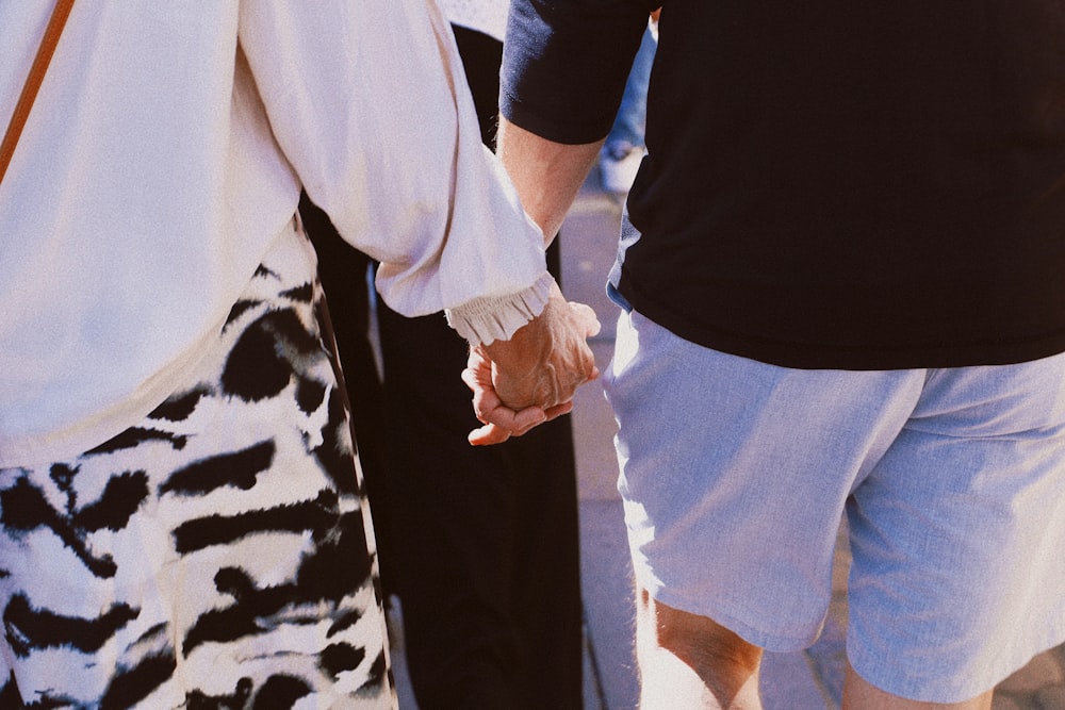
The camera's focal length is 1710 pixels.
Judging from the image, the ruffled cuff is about 0.09 meters long.
